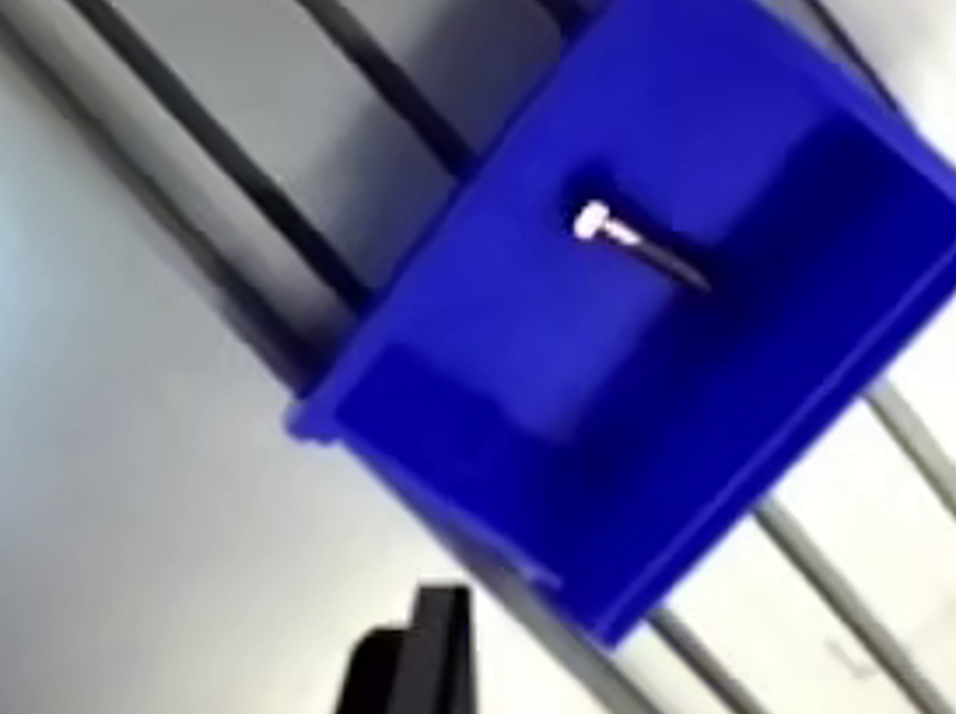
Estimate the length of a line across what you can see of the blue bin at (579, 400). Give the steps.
Actual size ≈ 10.4 cm
Edge pixels: (473, 173), (808, 444)
Size in pixels = √((808 − 473)² + (444 − 173)²) = 431 px
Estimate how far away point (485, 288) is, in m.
0.383
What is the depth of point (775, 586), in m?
0.423
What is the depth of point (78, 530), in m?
0.416
